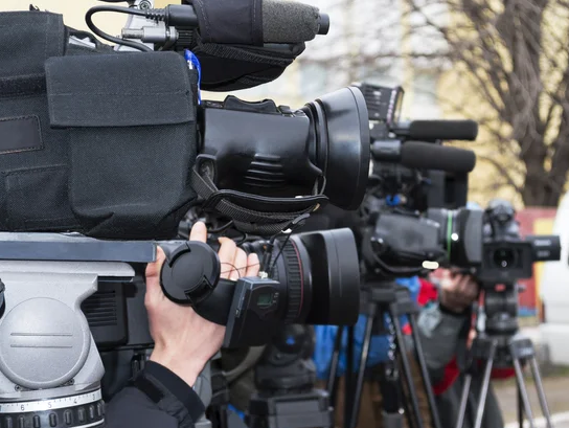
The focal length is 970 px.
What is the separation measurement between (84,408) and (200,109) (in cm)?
44

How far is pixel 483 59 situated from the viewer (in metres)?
11.1

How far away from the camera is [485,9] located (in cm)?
1092

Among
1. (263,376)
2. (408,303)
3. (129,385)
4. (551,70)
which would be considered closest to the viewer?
(129,385)

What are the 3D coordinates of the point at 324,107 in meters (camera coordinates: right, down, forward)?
(0.06, -0.16, 1.43)

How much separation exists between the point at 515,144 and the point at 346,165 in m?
10.7

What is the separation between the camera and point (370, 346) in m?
3.23

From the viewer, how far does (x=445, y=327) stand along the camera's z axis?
372cm

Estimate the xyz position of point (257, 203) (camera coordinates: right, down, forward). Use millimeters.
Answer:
(-37, -14, 1334)

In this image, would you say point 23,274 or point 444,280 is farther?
point 444,280

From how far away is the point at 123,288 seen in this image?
1538mm

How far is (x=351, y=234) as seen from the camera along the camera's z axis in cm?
190

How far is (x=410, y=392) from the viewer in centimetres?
297

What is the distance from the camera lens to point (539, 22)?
10.8 meters

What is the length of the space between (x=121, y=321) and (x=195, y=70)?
0.42 meters

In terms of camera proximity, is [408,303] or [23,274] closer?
[23,274]

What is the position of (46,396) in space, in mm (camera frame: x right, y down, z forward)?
(-313, 239, 1280)

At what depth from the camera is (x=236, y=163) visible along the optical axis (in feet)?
4.38

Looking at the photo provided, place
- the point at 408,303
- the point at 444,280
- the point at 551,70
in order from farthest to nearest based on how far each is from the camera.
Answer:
1. the point at 551,70
2. the point at 444,280
3. the point at 408,303

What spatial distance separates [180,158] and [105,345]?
36 cm

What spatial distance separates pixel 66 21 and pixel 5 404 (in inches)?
41.9

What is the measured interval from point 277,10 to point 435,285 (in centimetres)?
281

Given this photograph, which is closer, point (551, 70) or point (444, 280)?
point (444, 280)
